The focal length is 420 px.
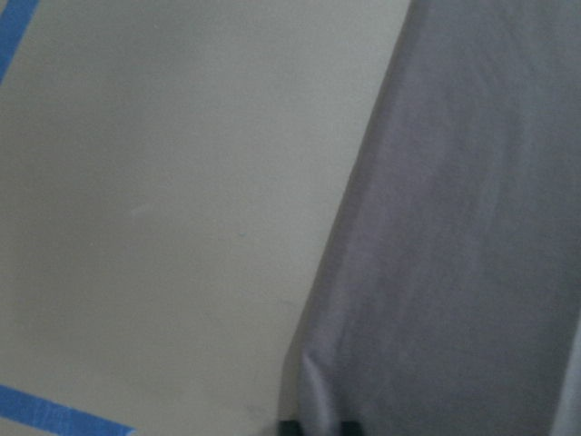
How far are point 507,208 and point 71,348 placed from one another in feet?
0.60

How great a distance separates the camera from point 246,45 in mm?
167

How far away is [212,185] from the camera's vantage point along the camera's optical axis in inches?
6.38

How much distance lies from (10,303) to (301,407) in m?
0.11

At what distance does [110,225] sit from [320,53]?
10.6 centimetres

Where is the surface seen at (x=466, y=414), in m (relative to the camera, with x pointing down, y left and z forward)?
(0.077, -0.070, 0.168)

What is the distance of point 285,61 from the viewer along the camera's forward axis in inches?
6.62

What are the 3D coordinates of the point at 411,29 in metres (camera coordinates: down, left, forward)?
(-0.081, -0.051, 0.178)

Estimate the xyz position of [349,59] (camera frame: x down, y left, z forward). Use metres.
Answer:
(-0.066, -0.024, 0.172)

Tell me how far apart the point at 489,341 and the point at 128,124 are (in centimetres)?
16.8

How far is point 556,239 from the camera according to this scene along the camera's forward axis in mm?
182

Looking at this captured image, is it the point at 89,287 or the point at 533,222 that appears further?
the point at 533,222

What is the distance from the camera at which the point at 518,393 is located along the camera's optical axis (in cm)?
17.2

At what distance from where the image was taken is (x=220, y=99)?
16.5cm

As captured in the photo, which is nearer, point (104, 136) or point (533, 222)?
point (104, 136)

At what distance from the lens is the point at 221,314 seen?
159 millimetres

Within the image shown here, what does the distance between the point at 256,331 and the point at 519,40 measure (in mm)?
167

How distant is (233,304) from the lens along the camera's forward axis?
0.524 feet

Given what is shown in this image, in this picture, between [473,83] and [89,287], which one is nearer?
[89,287]

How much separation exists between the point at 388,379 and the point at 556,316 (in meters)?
0.08

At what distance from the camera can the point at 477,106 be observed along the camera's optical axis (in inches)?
7.15
